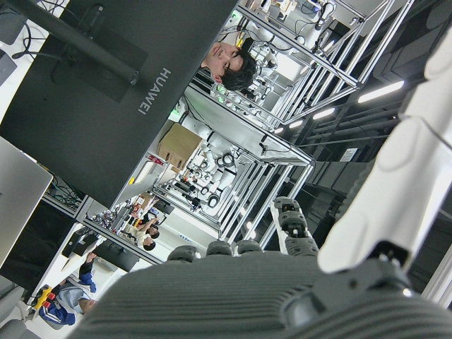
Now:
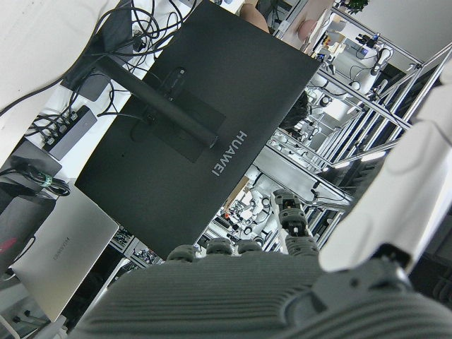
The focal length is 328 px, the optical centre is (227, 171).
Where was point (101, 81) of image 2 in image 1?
[14, 21]
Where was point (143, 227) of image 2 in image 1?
[72, 171]
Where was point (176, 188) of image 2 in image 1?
[103, 129]
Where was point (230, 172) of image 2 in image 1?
[157, 111]
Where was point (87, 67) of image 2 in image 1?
out of view
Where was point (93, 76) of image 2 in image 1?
[4, 15]
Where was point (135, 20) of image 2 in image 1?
out of view
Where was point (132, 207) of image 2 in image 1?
[60, 152]
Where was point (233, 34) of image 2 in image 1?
out of view
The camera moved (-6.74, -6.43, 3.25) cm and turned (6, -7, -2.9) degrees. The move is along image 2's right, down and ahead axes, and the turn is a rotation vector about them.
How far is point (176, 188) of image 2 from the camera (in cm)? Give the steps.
In image 1: (103, 129)
Lens distortion: small
With the camera's turn undone = (103, 129) rotated by (-6, 7, 2.9) degrees = (149, 160)
Disparity in y = 160 − 188 = -28 px
Pixels from centre = 160 − 171 = -11 px
Depth = (focal length × move down − pixels from centre × move ahead) / disparity = (328 × (-6.43) − (-11) × 3.25) / (-28) = (-2109.04 − (-35.75)) / (-28) = -2073.29 / (-28) = 74.0 cm
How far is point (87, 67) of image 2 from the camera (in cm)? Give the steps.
In image 1: out of view, so can't triangulate
Estimated depth ≈ 69.6 cm
